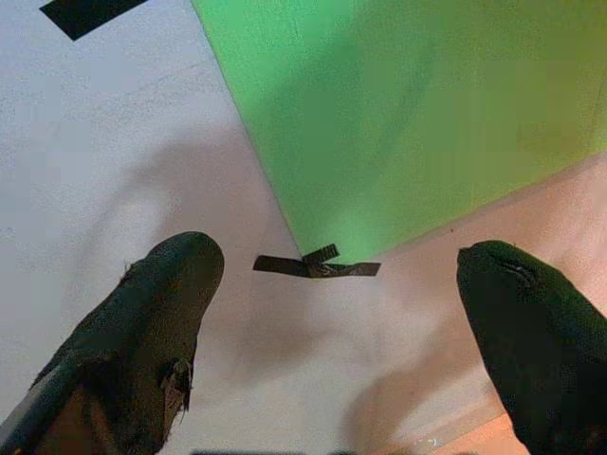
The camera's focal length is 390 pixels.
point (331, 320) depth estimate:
15.1 inches.
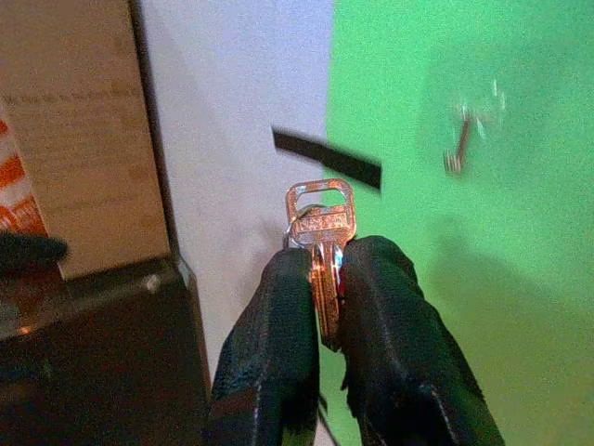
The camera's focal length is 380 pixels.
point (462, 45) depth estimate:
5.4 inches.
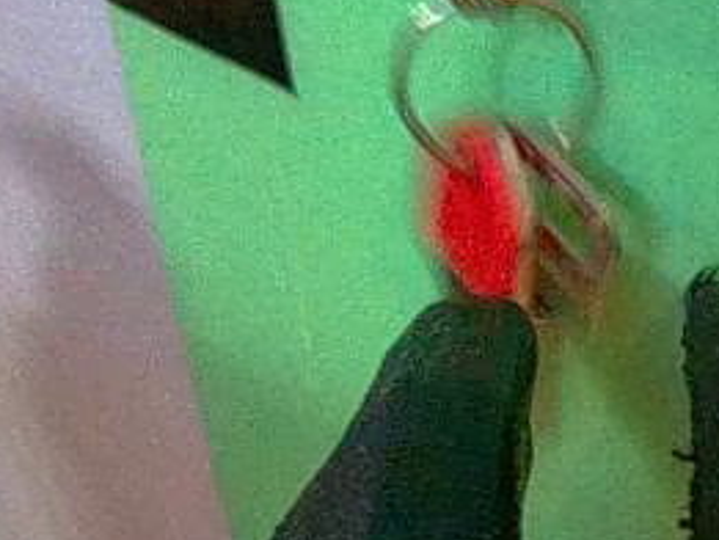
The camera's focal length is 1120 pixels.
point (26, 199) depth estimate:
10.7 inches.
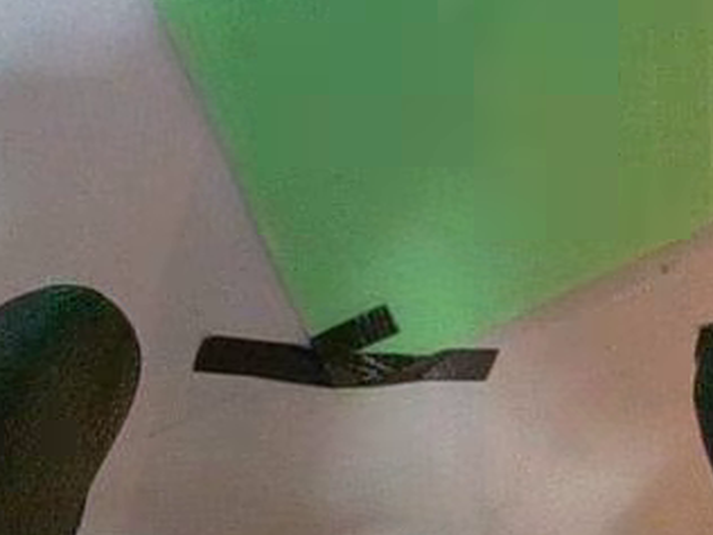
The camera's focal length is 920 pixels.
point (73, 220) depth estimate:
10.4 inches.
